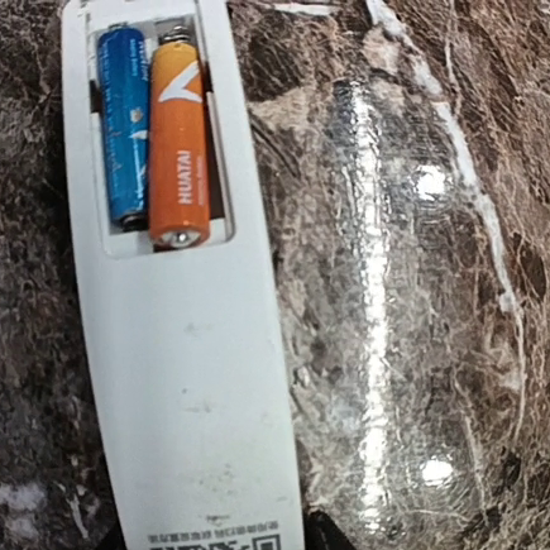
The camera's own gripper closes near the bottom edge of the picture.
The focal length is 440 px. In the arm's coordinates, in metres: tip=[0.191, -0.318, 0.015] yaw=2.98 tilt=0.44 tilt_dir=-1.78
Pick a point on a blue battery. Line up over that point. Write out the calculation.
Blue battery: at (120, 47)
Spot straight below the gripper: (223, 535)
Gap right in the image ≈ -0.019 m
Gap up in the image ≈ 0.105 m
Image right, in the arm's axes = (cos(yaw), sin(yaw)) = (cos(2.98), sin(2.98)) = (-0.987, 0.161)
Image up, in the arm's axes = (-sin(yaw), cos(yaw)) = (-0.161, -0.987)
Move = gap right × image right + gap up × image up = -0.019 × (-0.987, 0.161) + 0.105 × (-0.161, -0.987) = (0.002, -0.107) m
Target = tip + move = (0.191, -0.318) + (0.002, -0.107) = (0.193, -0.425) m
Distance to move = √(0.002² + (-0.107)²) = 0.107 m
Already lined up (within 0.02 m)? 0.107 ≥ 0.02, so no
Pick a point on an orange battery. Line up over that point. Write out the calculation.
Orange battery: at (177, 189)
Spot straight below the gripper: (223, 535)
Gap right in the image ≈ -0.007 m
Gap up in the image ≈ 0.073 m
Image right, in the arm's axes = (cos(yaw), sin(yaw)) = (cos(2.98), sin(2.98)) = (-0.987, 0.161)
Image up, in the arm's axes = (-sin(yaw), cos(yaw)) = (-0.161, -0.987)
Move = gap right × image right + gap up × image up = -0.007 × (-0.987, 0.161) + 0.073 × (-0.161, -0.987) = (-0.005, -0.073) m
Target = tip + move = (0.191, -0.318) + (-0.005, -0.073) = (0.186, -0.391) m
Distance to move = √((-0.005)² + (-0.073)²) = 0.073 m
Already lined up (within 0.02 m)? 0.073 ≥ 0.02, so no
